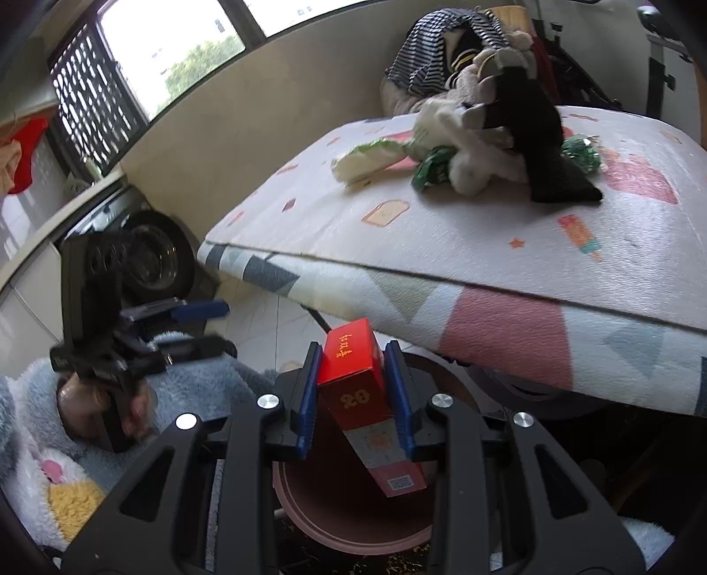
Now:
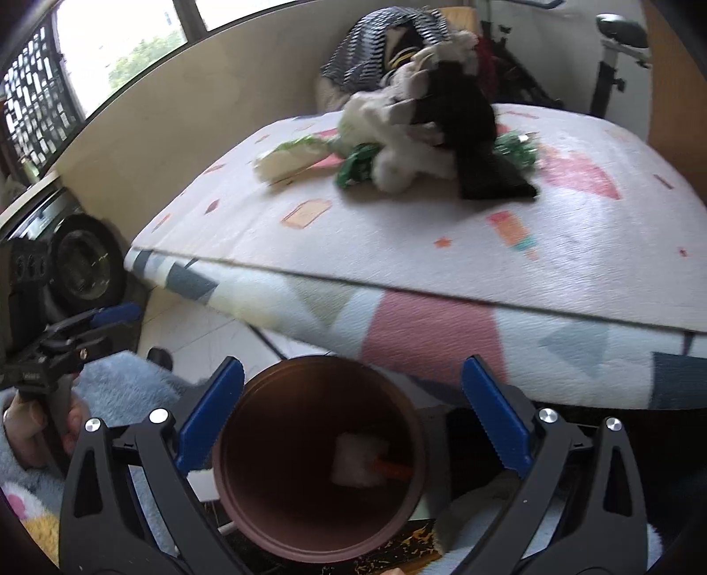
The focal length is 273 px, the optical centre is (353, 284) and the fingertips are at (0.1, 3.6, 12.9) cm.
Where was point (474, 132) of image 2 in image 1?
[542, 136]
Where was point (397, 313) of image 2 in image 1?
[474, 308]
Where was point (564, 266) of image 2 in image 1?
[626, 269]
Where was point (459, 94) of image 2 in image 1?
[525, 98]
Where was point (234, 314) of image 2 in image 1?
[314, 305]
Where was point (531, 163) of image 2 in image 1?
[595, 167]
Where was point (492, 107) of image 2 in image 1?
[557, 111]
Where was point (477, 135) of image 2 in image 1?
[544, 139]
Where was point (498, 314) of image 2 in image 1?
[565, 312]
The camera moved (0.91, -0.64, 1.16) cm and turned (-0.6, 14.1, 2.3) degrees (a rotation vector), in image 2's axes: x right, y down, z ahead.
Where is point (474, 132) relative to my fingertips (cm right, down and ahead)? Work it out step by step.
Same point in image 1: (542, 136)
Lens distortion: too large to triangulate
Depth ≈ 18.5 cm
Right of the camera ≈ 10.0 cm
Down from the camera ≈ -12.6 cm
Offset = (right, down, depth) - fingertips = (10.0, -12.6, 18.5) - (0.1, 3.6, 12.9) = (9.9, -16.2, 5.6) cm
Between the fingers? no
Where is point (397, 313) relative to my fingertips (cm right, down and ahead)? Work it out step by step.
Same point in image 1: (474, 308)
Lens distortion: small
Without the rotation = (474, 308) rotated by (0.6, -14.1, -2.3) degrees = (401, 300)
Parallax in y = 300 - 313 = -13 px
Pixels from centre = 300 - 284 = 16 px
Depth = (focal length * move down - pixels from centre * move ahead) / parallax = (273 * (-0.64) - 16 * 1.16) / (-13) = (-174.72 - 18.56) / (-13) = -193.28 / (-13) = 14.9 cm
Right of the camera = (x - centre x) * depth / focal length = (397 - 353) * 14.9 / 273 = 2.4 cm
Down from the camera = (y - centre y) * depth / focal length = (313 - 284) * 14.9 / 273 = 1.6 cm
Offset = (right, down, depth) - fingertips = (2.4, 1.6, 14.9) - (0.1, 3.6, 12.9) = (2.3, -2.0, 2.0) cm
Between the fingers? no
